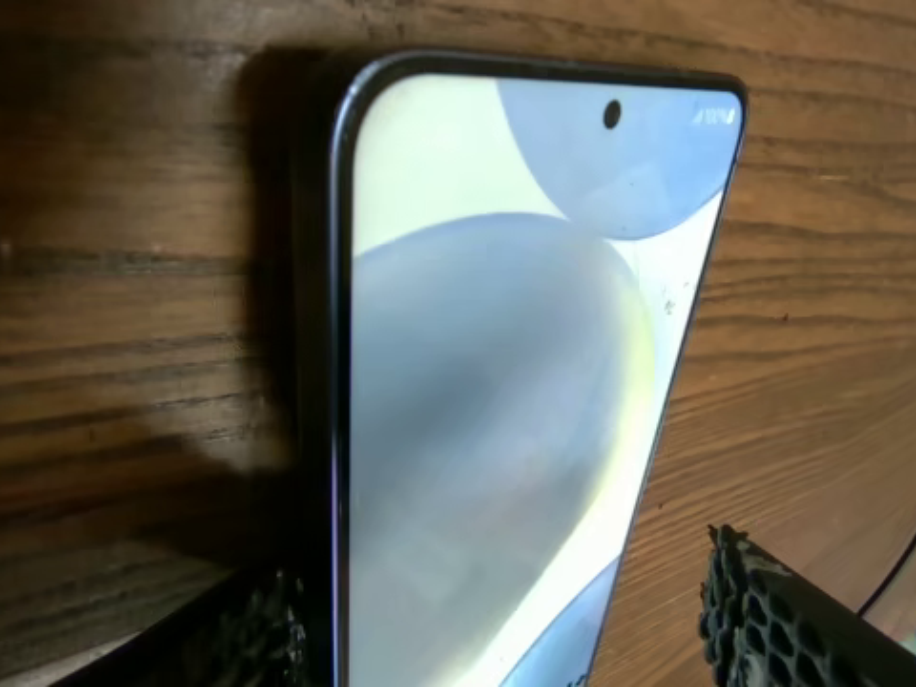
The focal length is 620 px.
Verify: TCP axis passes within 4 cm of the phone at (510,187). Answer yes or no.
No.
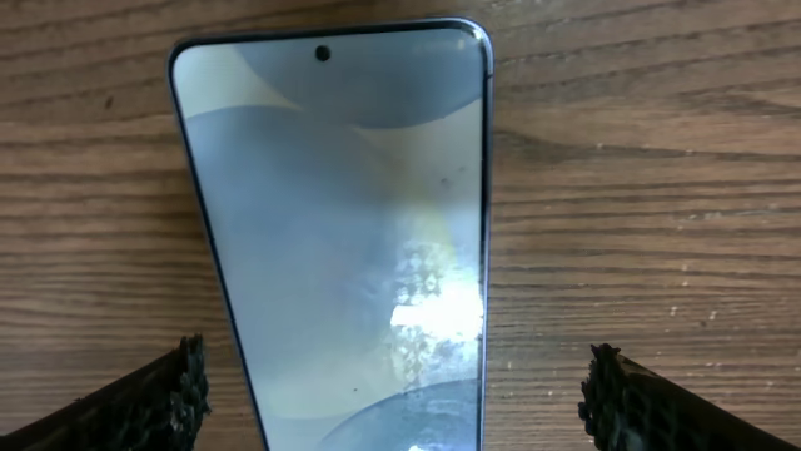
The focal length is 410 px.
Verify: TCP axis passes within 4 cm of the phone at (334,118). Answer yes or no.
No.
